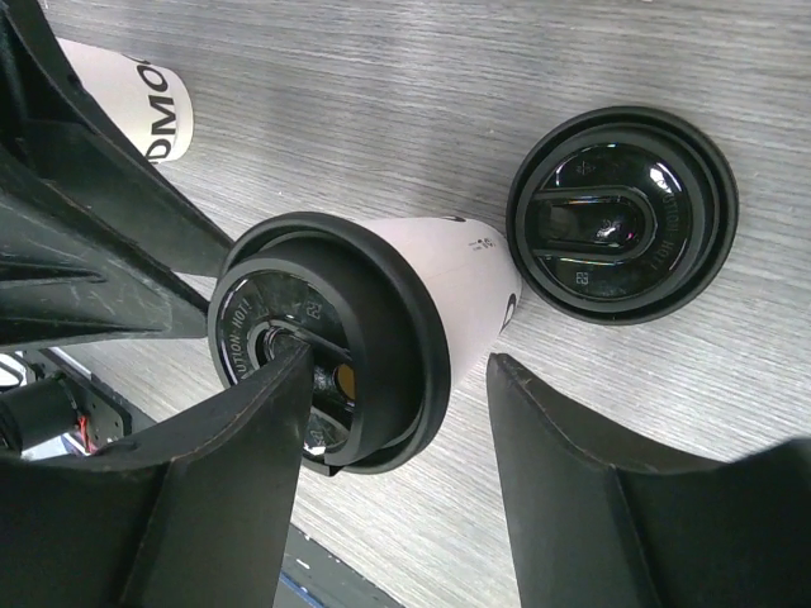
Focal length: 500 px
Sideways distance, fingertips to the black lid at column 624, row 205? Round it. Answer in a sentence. The lateral move that lines the hand up with the black lid at column 624, row 205 is 0.09 m to the right.
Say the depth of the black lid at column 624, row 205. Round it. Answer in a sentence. From the viewpoint of this photo, the black lid at column 624, row 205 is 0.19 m away.
